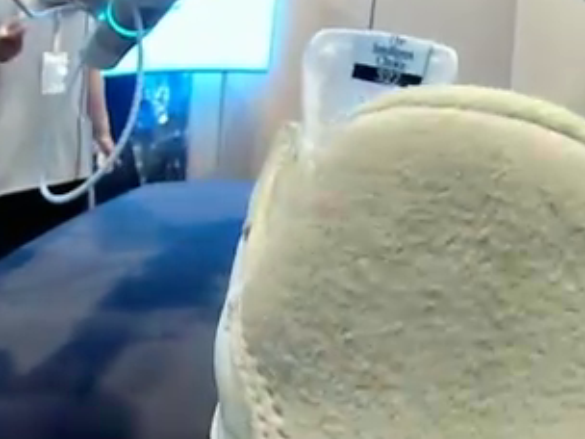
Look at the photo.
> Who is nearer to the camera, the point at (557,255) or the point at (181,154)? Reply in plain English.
The point at (557,255) is closer to the camera.
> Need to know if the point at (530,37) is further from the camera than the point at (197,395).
yes
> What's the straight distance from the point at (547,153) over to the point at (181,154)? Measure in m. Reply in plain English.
They're about 2.31m apart.
